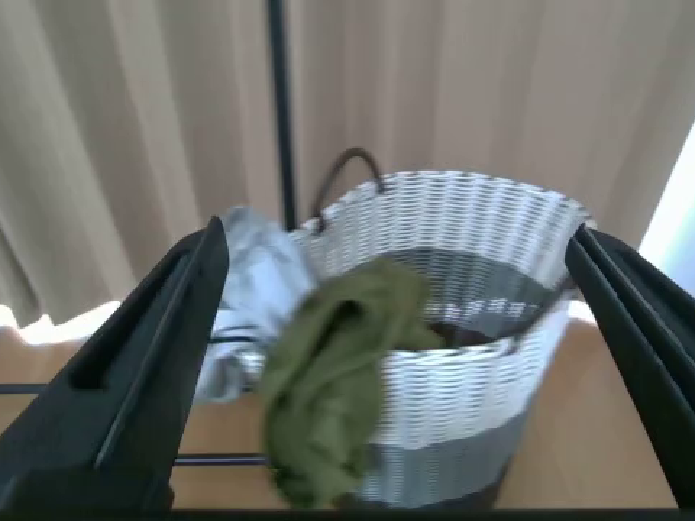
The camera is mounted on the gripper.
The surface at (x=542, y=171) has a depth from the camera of 998 mm.
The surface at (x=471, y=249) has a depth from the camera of 784 mm.
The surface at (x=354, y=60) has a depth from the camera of 831 mm.
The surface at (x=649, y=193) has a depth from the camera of 914 mm.
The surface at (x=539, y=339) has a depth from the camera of 446 mm.
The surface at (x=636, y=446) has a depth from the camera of 843 mm.
